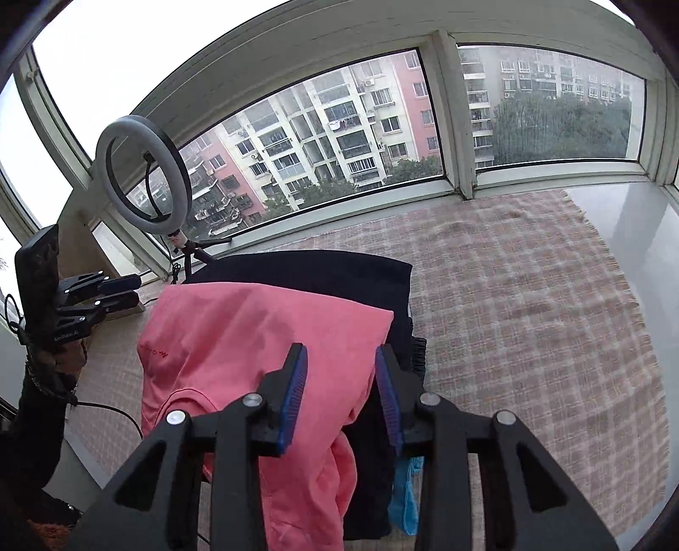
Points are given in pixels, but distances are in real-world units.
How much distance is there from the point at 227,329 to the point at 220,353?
20 millimetres

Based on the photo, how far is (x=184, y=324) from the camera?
209 millimetres

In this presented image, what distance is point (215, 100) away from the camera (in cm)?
32.7

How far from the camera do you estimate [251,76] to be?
0.984 feet

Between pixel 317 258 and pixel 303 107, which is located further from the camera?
pixel 303 107

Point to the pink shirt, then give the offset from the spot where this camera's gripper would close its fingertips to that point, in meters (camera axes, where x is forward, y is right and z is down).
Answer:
(253, 339), offset (0.054, -0.064, 0.005)

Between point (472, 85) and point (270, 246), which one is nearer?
point (472, 85)

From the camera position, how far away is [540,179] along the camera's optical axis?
42.8 cm

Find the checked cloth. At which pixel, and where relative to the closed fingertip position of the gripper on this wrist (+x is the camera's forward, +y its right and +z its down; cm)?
(530, 297), offset (18.4, 28.3, -1.6)

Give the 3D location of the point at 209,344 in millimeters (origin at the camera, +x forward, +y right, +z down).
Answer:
(192, -107, 50)

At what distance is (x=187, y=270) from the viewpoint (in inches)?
19.92

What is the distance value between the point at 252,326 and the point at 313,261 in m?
0.094

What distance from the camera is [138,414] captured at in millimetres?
403

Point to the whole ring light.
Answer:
(142, 176)

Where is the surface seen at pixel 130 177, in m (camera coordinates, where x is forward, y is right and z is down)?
(0.427, -0.489, -0.249)

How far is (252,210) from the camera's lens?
0.604 m

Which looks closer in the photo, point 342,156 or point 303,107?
point 303,107

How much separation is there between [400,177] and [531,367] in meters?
0.446

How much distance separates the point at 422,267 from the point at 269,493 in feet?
1.264

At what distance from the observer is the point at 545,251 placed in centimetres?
34.2
